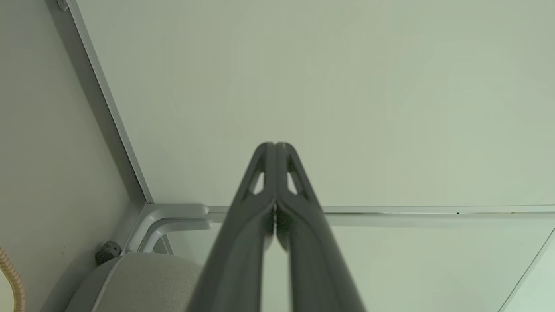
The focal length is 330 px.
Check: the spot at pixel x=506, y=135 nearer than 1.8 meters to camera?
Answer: Yes
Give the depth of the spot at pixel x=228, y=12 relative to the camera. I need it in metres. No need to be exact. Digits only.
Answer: 0.59
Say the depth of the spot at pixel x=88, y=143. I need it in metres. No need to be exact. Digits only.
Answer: 0.76
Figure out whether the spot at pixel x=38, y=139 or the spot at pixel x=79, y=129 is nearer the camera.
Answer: spot at pixel x=38, y=139
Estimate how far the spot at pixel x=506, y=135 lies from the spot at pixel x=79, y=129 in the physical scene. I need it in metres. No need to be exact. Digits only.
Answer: 0.97
